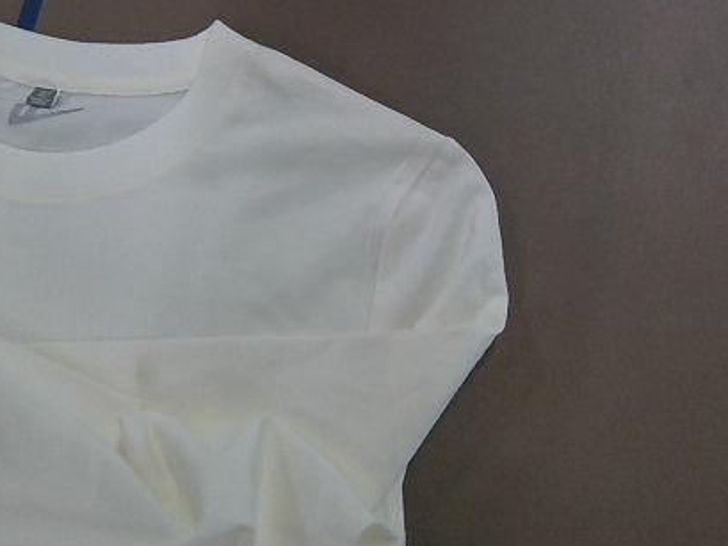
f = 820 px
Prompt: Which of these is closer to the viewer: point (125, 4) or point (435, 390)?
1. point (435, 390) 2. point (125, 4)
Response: 1.

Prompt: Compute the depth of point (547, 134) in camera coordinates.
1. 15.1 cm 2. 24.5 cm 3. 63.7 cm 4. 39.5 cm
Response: 4.

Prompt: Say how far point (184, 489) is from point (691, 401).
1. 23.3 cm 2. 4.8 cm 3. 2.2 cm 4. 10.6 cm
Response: 1.

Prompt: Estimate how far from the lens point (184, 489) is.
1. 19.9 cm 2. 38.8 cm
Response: 2.

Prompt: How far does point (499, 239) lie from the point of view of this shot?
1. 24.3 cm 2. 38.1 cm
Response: 2.

